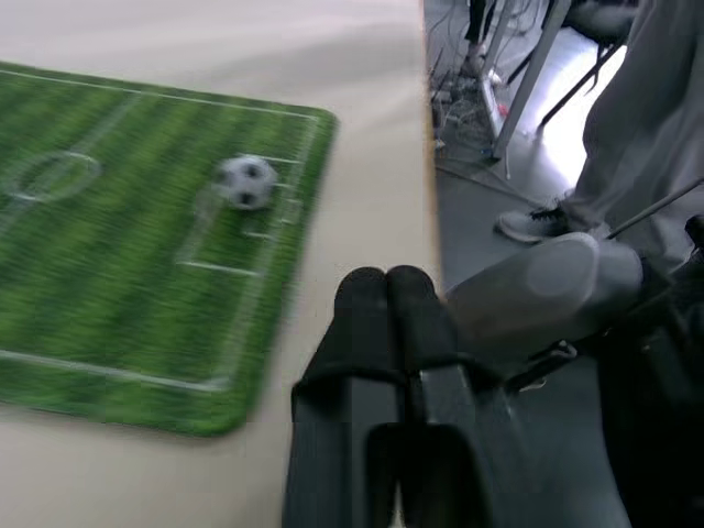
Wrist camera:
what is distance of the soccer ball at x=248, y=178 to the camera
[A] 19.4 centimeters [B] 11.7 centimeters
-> A
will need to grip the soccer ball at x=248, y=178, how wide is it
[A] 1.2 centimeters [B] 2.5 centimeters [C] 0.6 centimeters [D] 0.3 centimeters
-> B
